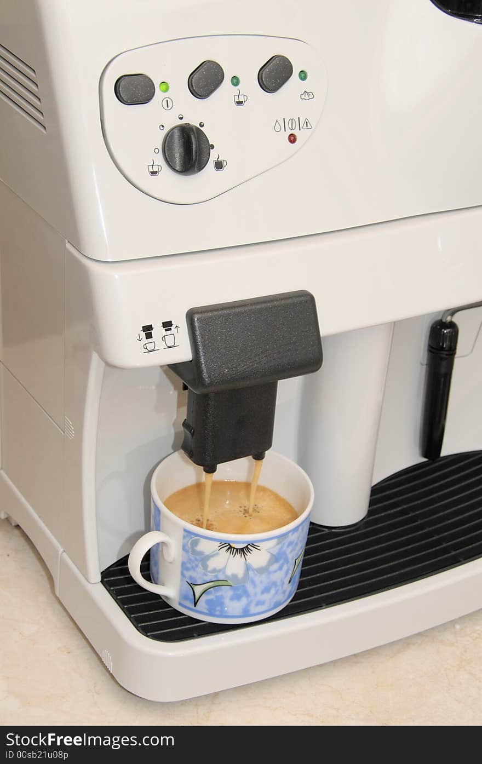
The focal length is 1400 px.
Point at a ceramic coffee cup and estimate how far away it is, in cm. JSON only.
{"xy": [224, 556], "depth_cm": 73.6}
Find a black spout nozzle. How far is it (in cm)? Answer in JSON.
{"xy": [244, 372], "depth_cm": 64.9}
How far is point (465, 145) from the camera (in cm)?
70.2
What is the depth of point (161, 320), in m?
0.641
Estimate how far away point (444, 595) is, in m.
0.812
